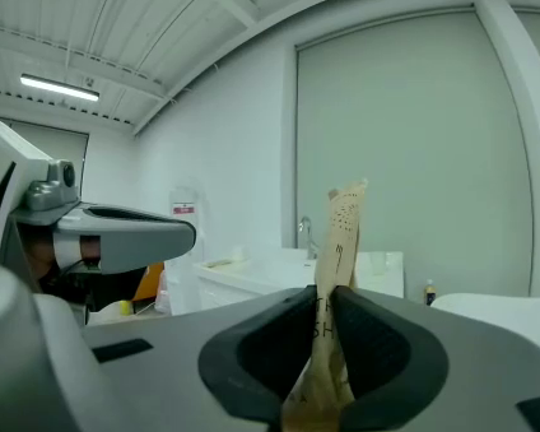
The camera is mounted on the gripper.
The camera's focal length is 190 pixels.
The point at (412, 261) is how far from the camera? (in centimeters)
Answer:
It's about 92.4 centimeters away.
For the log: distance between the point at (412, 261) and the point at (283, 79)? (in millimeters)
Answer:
Roughly 1617 millimeters in a straight line.
